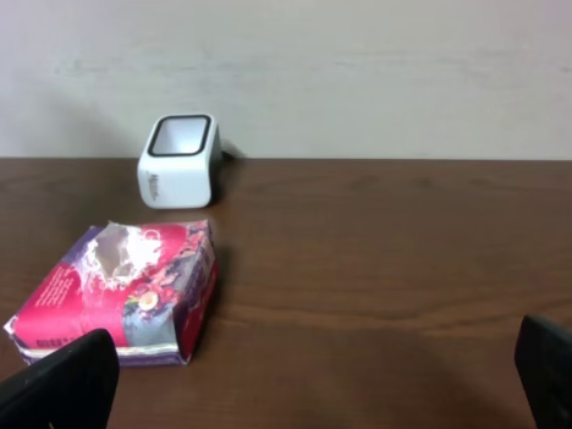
Prompt: Is distance camera to the spot at pixel 95,86 smaller than 140 cm?
[A] Yes
[B] No
Response: [A]

Prompt: Could you estimate how far the spot at pixel 40,276 is from the camera?
[A] 84.6 cm
[B] 40.8 cm
Response: [B]

Prompt: the spot at pixel 500,45 or the spot at pixel 60,34 nearer to camera
[A] the spot at pixel 60,34
[B] the spot at pixel 500,45
Response: [B]

Prompt: How far apart are the spot at pixel 40,276 and the spot at pixel 301,25 in real space, point to point?
[A] 42.7 cm
[B] 24.5 cm
Response: [A]

